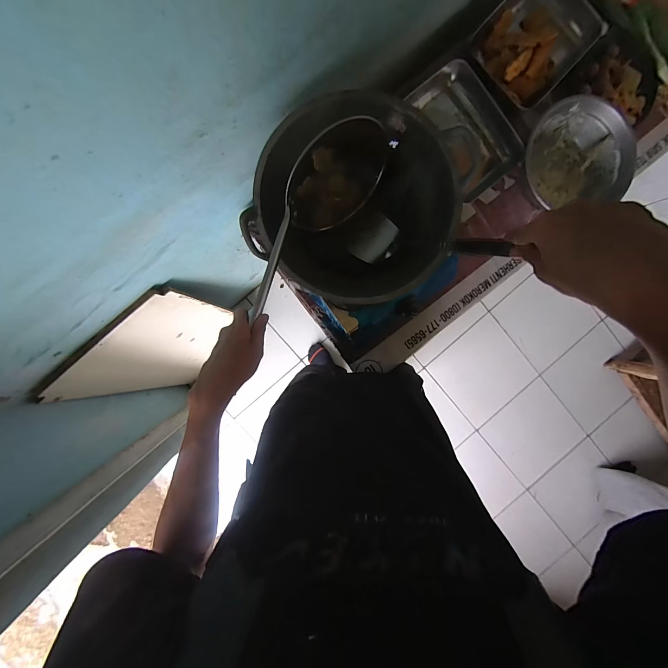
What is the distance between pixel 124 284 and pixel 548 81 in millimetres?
974

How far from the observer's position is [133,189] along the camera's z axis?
0.423 meters

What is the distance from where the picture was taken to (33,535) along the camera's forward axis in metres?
0.480

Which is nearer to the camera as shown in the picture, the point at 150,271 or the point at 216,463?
the point at 216,463

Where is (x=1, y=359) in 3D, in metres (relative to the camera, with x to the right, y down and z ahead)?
(-0.563, 0.043, 0.523)

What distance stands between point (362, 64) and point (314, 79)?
0.403 ft

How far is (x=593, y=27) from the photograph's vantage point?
2.135 feet

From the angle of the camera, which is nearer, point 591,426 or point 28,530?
point 28,530

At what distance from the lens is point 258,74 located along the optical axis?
0.413 meters

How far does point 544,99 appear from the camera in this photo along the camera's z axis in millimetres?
666

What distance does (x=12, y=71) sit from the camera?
0.233 meters

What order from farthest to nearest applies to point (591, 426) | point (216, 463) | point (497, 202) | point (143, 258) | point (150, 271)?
point (591, 426), point (497, 202), point (150, 271), point (143, 258), point (216, 463)

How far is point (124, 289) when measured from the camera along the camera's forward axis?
2.016ft

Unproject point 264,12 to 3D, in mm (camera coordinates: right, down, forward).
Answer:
(-78, -361, 347)

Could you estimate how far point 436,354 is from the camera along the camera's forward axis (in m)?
1.432

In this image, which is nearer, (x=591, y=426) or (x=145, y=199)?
(x=145, y=199)

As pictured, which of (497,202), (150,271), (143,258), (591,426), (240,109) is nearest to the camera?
(240,109)

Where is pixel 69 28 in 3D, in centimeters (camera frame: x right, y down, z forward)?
(-20.2, -23.3, 23.6)

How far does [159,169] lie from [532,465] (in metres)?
1.792

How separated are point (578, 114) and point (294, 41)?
623 millimetres

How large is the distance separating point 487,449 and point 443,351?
0.510 metres

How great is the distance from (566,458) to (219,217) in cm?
178.9

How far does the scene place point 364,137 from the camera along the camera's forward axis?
0.526 metres
